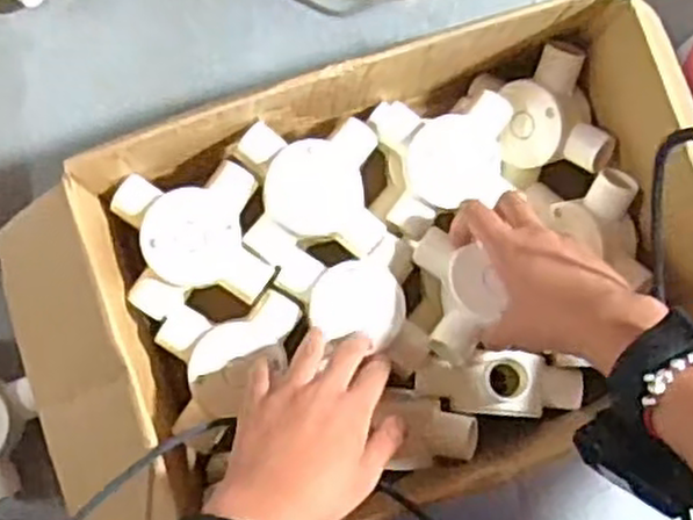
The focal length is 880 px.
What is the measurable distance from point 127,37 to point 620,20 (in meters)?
0.370

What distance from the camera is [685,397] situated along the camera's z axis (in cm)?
41.5

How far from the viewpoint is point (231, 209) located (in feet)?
1.941

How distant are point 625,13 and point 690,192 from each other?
4.77 inches

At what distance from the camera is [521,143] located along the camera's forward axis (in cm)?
63.8

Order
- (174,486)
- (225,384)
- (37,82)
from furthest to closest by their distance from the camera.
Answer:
(37,82)
(225,384)
(174,486)

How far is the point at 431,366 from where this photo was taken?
2.030ft

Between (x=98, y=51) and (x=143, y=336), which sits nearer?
(x=143, y=336)

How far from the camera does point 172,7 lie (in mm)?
689

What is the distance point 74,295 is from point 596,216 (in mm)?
353

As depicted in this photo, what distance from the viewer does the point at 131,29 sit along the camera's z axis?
0.687 meters

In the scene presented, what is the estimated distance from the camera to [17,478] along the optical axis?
2.093 ft

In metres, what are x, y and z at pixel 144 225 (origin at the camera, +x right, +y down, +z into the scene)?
(-0.132, -0.022, 0.576)

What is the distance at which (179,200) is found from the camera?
584 mm

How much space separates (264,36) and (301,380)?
0.305 metres

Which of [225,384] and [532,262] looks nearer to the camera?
[532,262]

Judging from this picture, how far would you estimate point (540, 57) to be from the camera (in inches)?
24.73

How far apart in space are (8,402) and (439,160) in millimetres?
344

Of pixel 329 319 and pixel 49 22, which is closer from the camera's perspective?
pixel 329 319

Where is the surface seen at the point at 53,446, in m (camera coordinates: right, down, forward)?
(-0.194, 0.124, 0.585)

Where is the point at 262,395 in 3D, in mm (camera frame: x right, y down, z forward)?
(-48, 78, 509)

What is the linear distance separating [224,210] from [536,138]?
0.229m

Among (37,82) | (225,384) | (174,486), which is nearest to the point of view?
(174,486)
